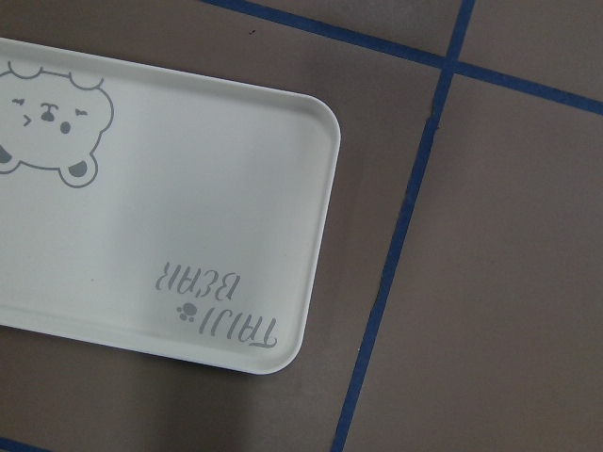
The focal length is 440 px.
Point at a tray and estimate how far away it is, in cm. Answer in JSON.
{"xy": [164, 198], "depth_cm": 35.3}
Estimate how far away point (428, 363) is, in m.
0.357
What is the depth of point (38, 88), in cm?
35.0
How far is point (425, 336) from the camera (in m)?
0.356
